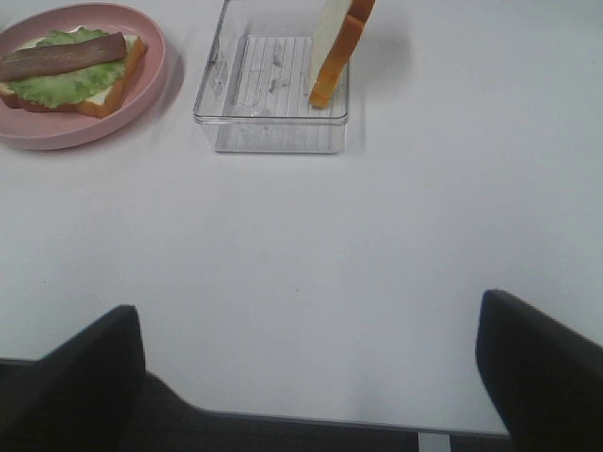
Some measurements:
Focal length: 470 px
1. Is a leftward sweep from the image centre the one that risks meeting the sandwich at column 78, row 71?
yes
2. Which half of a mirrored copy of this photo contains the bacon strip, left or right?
right
